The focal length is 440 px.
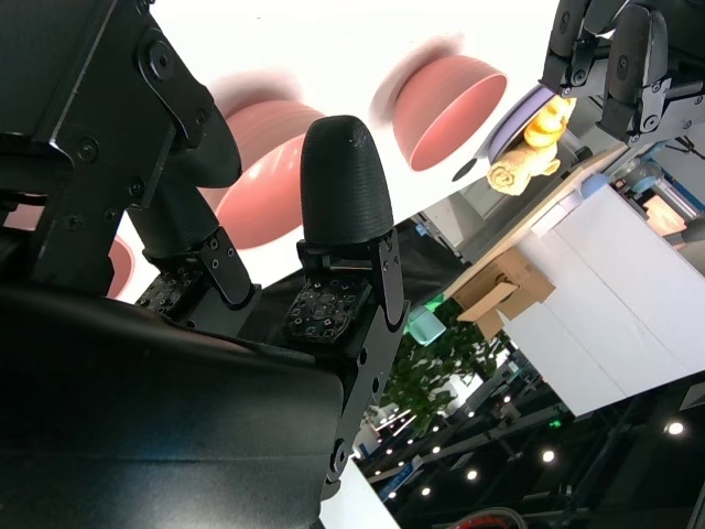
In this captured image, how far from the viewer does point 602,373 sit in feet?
7.102

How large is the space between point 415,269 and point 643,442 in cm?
353.2

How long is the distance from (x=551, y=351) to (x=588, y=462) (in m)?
2.268

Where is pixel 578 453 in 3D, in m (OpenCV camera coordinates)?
(2.091, 1.740, 4.026)

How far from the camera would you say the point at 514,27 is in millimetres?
450

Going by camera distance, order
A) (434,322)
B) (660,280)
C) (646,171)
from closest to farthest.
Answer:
(434,322) < (660,280) < (646,171)

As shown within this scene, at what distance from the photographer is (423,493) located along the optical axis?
15.350ft

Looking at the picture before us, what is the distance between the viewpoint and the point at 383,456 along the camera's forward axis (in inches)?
187.83

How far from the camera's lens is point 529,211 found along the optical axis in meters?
1.718

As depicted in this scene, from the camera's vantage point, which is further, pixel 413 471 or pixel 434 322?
pixel 413 471

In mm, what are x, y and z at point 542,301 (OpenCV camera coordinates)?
(906, 164, 2099)

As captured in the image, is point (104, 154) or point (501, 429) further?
point (501, 429)

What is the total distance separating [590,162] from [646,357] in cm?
99.1

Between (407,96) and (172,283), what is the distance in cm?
32.7

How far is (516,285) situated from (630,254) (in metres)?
0.504

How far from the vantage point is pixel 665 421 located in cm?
350.5

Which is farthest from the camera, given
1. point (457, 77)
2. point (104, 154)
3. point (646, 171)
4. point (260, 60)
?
point (646, 171)

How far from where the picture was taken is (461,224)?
1.911 meters

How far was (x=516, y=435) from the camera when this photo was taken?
175.78 inches

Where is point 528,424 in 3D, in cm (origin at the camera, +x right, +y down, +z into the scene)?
(176.0, 160.2, 440.1)

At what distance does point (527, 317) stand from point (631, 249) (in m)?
0.607

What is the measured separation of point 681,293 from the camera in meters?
1.838

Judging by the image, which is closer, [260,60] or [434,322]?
[260,60]
